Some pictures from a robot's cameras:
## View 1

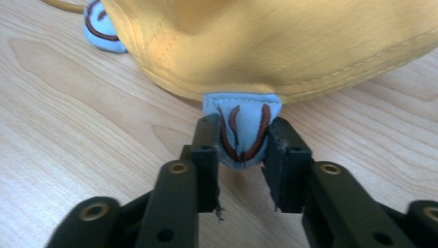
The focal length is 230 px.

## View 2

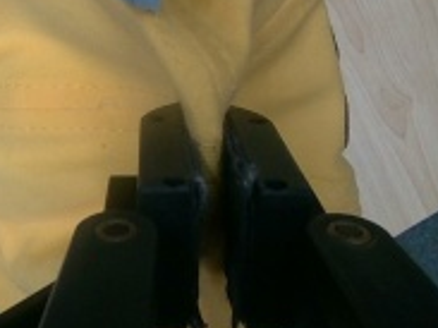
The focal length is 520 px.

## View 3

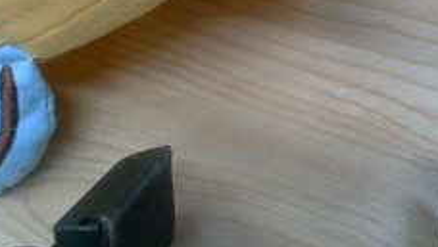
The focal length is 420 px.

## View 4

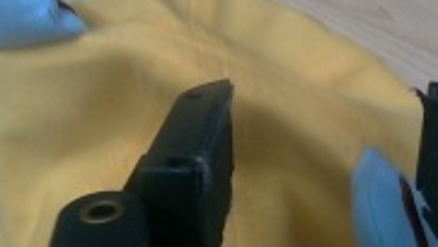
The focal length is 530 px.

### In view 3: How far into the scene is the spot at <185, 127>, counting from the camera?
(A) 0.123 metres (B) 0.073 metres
A

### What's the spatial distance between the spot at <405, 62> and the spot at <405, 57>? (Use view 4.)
0.003 metres

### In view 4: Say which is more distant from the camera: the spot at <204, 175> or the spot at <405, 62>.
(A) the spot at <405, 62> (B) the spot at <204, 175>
A

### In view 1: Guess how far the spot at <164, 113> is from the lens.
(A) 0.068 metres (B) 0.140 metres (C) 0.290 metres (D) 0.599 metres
B

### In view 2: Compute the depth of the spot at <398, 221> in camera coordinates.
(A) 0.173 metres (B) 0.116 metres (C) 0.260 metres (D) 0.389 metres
D

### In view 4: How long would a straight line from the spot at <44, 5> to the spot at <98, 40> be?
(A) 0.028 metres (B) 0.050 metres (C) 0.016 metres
C

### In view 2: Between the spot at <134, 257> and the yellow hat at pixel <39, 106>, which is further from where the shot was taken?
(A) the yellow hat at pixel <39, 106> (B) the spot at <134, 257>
A

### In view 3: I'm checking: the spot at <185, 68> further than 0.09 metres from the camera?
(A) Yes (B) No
A

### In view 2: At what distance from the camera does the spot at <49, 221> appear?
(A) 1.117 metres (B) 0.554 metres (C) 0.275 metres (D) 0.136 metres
D

